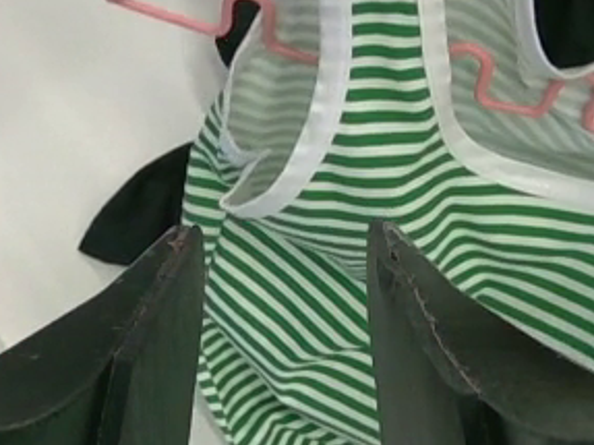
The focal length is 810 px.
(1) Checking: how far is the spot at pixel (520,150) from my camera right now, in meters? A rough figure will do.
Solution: 0.35 meters
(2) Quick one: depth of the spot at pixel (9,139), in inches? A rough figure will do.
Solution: 23 inches
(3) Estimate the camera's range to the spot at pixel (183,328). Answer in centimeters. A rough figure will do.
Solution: 12 centimeters
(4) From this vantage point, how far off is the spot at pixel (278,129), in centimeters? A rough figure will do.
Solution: 36 centimeters
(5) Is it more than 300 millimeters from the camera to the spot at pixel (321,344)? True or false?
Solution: true
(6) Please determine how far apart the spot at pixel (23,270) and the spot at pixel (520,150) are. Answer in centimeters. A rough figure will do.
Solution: 34 centimeters
